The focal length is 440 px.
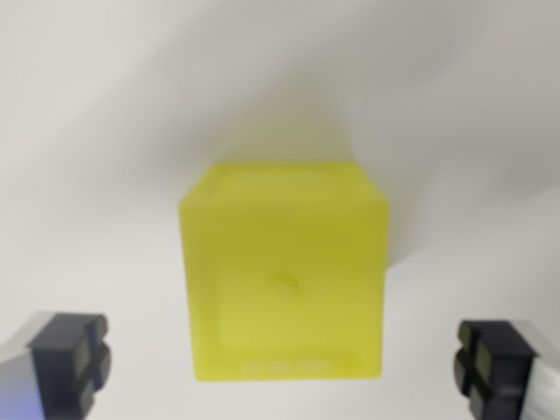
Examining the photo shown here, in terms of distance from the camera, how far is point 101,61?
0.151 m

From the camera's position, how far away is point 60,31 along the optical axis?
14.9 cm

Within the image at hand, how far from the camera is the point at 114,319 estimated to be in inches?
7.02

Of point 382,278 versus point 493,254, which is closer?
point 382,278

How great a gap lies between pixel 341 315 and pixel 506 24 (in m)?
0.111

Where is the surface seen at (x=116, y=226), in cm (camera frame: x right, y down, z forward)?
(-6.4, 0.6, 16.8)

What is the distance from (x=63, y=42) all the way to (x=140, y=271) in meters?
0.085

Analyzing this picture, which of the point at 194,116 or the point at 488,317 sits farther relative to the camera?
the point at 488,317

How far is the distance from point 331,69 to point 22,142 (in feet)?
0.369

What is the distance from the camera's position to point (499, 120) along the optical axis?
0.157 metres

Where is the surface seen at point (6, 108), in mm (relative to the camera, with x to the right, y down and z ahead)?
(-98, -36, 156)

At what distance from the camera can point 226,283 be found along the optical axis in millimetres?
117

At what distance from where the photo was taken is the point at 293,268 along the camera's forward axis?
11.6cm

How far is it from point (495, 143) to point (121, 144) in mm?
134

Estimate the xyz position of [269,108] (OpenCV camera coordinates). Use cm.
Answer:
(-0.6, -3.6, 15.6)

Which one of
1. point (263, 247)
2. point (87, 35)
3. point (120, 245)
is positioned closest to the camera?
point (263, 247)

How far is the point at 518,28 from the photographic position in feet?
0.486

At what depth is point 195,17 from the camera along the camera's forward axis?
14.7 cm

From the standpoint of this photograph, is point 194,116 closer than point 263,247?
No

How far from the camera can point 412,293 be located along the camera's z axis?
0.175 m

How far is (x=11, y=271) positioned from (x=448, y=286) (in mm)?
170

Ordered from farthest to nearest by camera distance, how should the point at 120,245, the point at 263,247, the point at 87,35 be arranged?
1. the point at 120,245
2. the point at 87,35
3. the point at 263,247

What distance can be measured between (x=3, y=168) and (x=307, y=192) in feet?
0.381
